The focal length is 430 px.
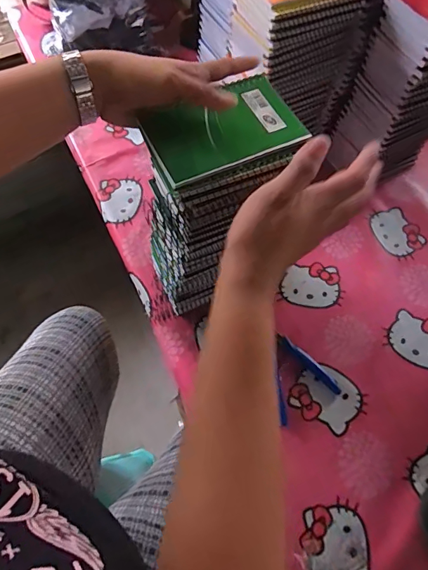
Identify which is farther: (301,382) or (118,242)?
(118,242)

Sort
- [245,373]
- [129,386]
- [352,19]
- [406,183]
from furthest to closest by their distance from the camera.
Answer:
[129,386]
[406,183]
[352,19]
[245,373]

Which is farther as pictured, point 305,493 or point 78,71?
point 305,493

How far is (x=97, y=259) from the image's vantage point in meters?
1.349

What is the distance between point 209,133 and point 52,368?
0.426 metres

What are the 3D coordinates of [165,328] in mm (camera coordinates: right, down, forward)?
(-64, 53, 578)

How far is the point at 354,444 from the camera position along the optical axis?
21.34 inches

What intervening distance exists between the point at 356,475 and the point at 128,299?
37.02 inches

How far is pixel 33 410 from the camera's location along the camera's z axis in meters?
0.575

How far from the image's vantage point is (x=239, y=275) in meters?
0.323

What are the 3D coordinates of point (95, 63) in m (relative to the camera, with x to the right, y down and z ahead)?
(-0.097, -0.181, 0.330)

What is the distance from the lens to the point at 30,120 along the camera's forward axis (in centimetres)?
33.1

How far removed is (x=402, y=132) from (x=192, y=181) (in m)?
0.396

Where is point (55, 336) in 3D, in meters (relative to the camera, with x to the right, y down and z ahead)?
(-0.240, 0.074, 0.670)

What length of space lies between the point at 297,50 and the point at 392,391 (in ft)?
1.451

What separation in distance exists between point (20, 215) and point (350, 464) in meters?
1.155

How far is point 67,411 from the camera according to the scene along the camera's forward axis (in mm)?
599

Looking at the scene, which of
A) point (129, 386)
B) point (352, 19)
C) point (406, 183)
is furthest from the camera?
point (129, 386)

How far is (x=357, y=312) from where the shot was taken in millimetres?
607

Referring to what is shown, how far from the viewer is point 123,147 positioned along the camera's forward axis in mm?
695

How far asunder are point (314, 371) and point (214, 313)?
0.918ft

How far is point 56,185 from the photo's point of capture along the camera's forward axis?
3.892ft

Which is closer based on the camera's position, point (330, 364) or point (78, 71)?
point (78, 71)
